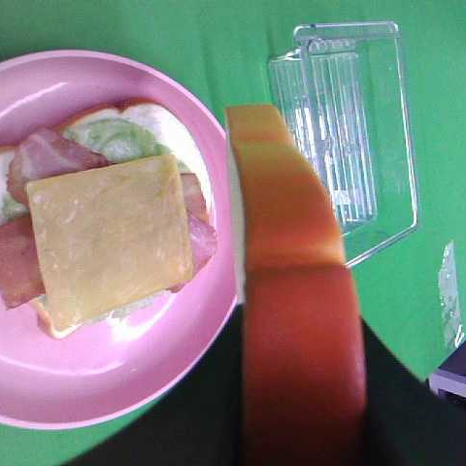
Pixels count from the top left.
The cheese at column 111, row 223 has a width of 3.3 in.
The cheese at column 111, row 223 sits 10.7 in from the camera.
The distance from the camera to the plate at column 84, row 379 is 11.3 in.
